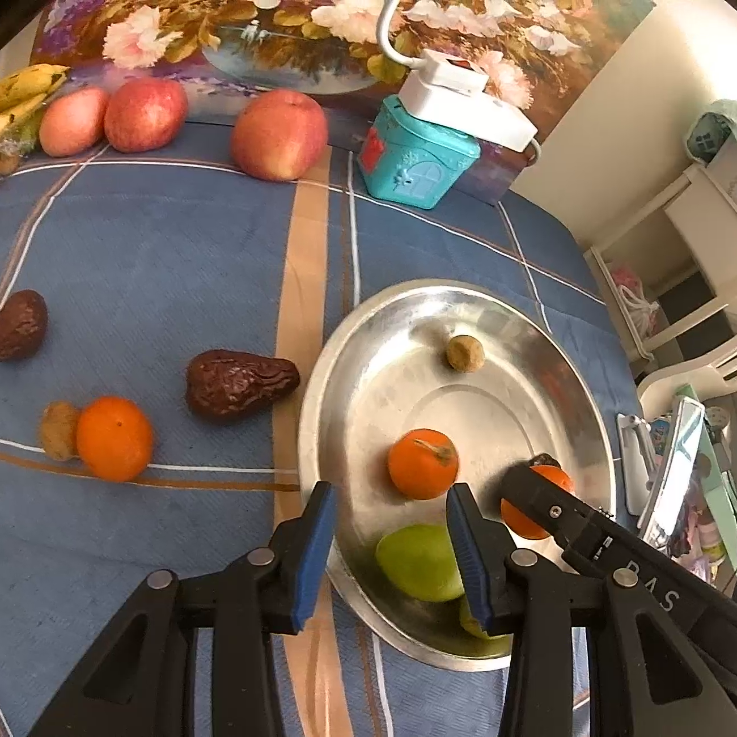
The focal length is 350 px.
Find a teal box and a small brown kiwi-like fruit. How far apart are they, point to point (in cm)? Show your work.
Teal box: pixel (409, 160), depth ≈ 22.9 cm
Small brown kiwi-like fruit: pixel (465, 356), depth ≈ 21.6 cm
Gap across the image ≈ 16.6 cm
Depth gap = 22.9 - 21.6 = 1.3 cm
Straight-line distance = √(gap across the image² + depth gap²) = √(16.6² + 1.3²) = 16.7 cm
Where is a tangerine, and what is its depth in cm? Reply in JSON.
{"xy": [113, 428], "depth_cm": 10.5}
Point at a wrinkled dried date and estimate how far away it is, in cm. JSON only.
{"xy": [229, 385], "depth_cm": 13.5}
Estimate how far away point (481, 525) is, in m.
0.09
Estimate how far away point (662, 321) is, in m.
0.56
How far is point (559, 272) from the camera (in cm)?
37.4
